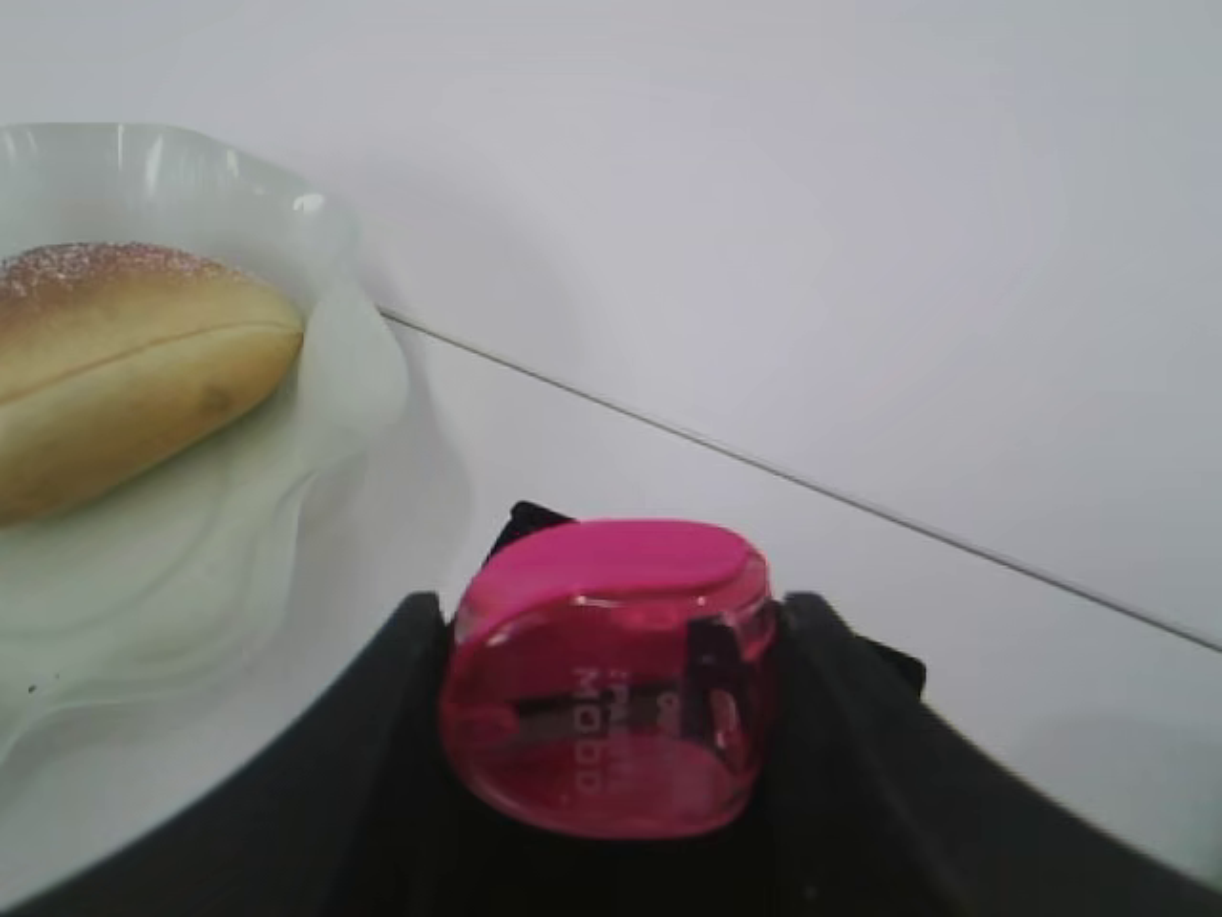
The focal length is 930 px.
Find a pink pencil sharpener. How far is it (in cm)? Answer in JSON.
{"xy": [606, 698], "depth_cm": 10.8}
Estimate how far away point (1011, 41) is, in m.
0.392
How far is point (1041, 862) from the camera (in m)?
0.064
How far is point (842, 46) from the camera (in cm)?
39.6
